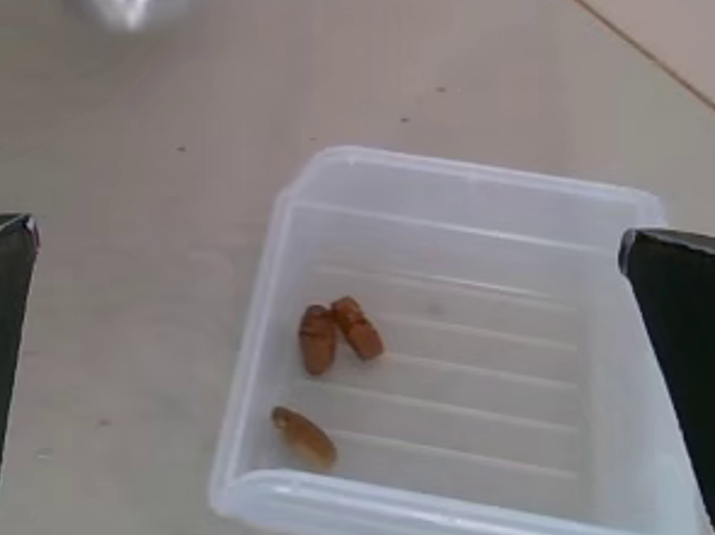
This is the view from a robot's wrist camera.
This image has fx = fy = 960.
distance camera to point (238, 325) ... 0.29 m
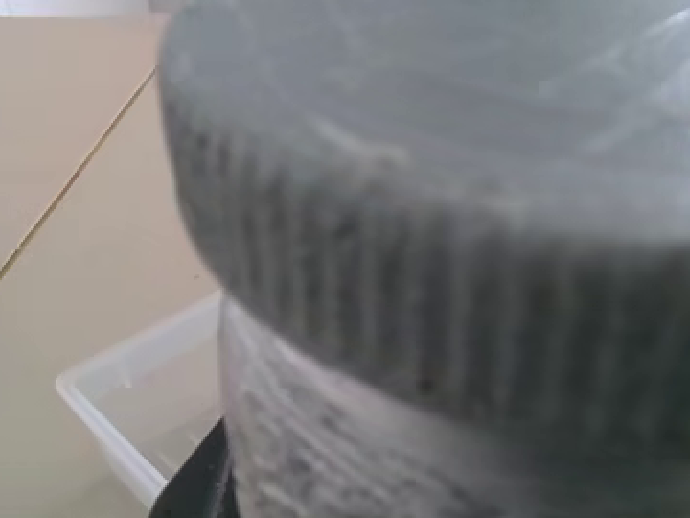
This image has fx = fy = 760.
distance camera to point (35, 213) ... 0.43 m
